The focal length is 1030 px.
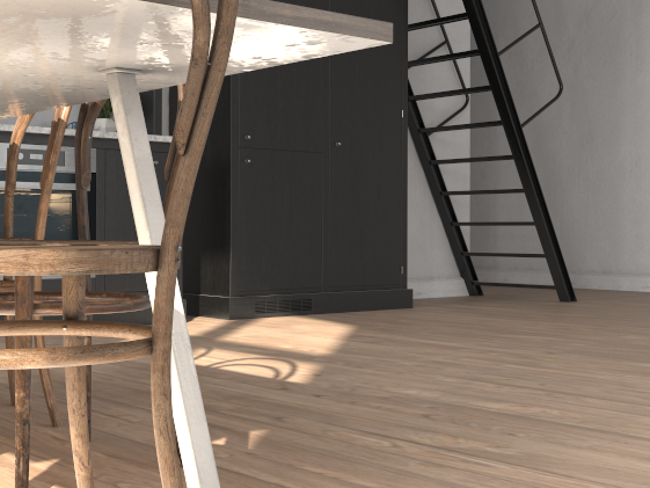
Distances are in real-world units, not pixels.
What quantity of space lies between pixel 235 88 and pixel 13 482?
3.78 meters

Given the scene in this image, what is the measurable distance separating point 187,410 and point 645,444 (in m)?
1.19

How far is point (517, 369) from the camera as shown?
11.7ft

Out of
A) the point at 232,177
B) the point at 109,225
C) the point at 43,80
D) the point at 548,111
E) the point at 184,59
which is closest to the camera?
the point at 184,59

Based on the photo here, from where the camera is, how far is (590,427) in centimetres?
252

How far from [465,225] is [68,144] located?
11.0ft

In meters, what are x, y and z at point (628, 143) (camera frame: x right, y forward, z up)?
(2.45, 8.39, 0.81)

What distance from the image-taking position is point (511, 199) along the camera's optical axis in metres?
9.27

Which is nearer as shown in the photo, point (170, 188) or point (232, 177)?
point (170, 188)

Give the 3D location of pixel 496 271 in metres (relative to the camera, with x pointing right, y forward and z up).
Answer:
(1.55, 9.37, -0.25)

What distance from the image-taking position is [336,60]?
594 cm

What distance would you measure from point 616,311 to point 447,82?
219 cm

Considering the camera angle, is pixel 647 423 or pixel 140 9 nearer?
pixel 140 9

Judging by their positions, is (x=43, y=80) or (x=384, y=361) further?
(x=384, y=361)

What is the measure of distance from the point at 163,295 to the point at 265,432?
1234 mm

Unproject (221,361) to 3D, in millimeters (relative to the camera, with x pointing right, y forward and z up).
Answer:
(-374, 3715, -423)

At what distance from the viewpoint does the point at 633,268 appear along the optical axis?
8367 mm

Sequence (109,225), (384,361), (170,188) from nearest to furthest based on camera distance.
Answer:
(170,188)
(384,361)
(109,225)

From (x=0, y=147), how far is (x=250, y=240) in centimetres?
149

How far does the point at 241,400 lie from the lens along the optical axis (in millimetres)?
2858

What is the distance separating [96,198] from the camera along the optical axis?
4.91 meters

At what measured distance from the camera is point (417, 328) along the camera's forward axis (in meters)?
5.02

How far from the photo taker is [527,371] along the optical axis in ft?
11.5
